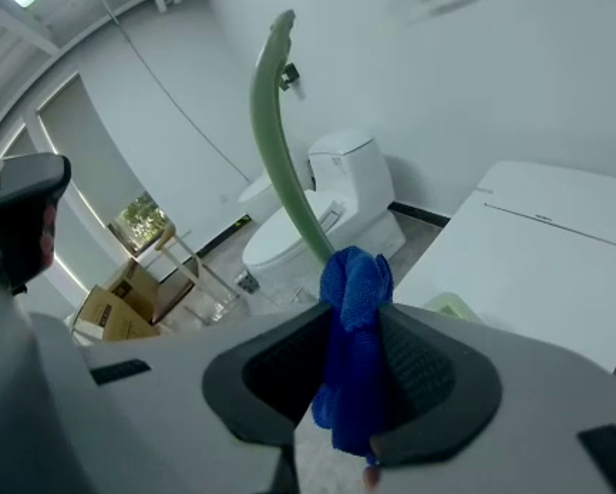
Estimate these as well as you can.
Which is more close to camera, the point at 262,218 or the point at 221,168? Of the two, the point at 262,218 and the point at 221,168, the one nearest the camera is the point at 262,218.
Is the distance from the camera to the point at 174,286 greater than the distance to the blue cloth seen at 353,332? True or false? true
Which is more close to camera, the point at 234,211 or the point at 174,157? The point at 234,211 and the point at 174,157 differ in depth, and the closer of them is the point at 174,157.
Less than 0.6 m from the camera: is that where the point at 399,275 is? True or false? false
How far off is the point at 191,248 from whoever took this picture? From where the picture was taken, the point at 191,248 is about 2.43 m away.
